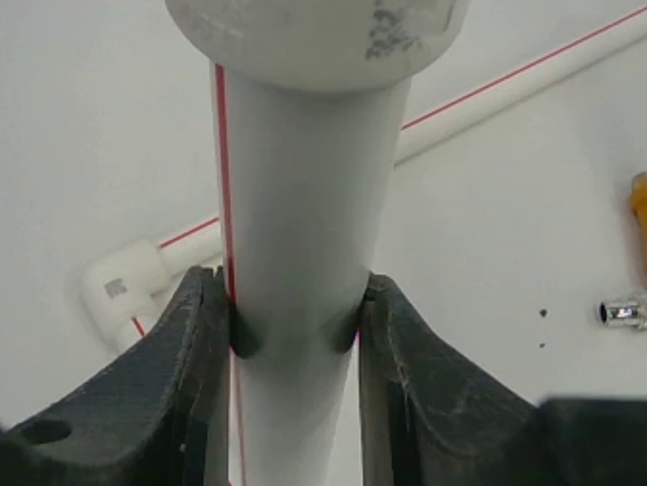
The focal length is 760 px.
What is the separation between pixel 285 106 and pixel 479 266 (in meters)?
0.407

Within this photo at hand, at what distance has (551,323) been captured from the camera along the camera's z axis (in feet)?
1.493

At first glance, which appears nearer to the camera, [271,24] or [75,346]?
[271,24]

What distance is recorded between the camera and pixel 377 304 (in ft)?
0.407

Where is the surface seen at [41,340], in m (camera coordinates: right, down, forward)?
(-0.161, 0.056, 0.431)

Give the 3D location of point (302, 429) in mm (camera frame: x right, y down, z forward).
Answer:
(-4, 39, 159)

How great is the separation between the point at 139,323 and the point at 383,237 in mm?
162

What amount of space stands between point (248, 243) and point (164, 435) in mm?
40

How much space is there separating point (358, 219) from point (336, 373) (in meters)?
0.049

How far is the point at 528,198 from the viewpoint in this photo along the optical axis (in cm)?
50.4

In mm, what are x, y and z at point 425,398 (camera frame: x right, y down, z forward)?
(11, 17, 85)

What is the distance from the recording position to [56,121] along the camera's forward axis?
20.46 inches

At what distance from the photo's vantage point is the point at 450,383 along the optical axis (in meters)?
0.091

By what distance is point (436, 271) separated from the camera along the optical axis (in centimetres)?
46.9

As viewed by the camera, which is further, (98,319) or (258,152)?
(98,319)

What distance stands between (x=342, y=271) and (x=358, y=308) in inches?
0.76

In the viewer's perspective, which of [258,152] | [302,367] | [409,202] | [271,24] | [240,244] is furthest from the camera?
[409,202]

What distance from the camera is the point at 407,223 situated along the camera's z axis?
1.600 feet

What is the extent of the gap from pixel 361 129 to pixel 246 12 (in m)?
0.023

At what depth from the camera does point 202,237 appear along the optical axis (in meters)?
0.449

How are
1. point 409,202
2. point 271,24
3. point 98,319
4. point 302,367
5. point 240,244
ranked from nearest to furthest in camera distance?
point 271,24 → point 240,244 → point 302,367 → point 98,319 → point 409,202

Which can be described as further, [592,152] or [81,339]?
[592,152]

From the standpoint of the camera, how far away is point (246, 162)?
3.65 inches
